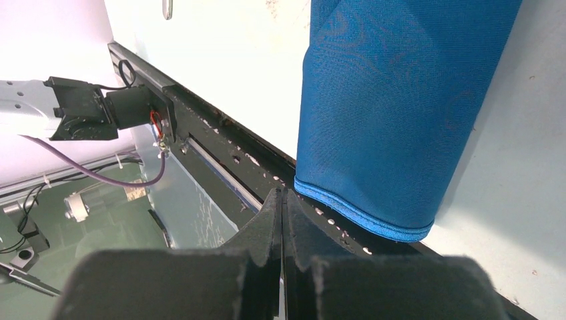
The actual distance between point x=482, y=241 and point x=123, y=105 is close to 48.1 centimetres.
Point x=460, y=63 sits 10.3 centimetres from the camera.
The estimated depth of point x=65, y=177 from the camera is 72.4 centimetres.
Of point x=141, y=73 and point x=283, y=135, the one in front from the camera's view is point x=283, y=135.
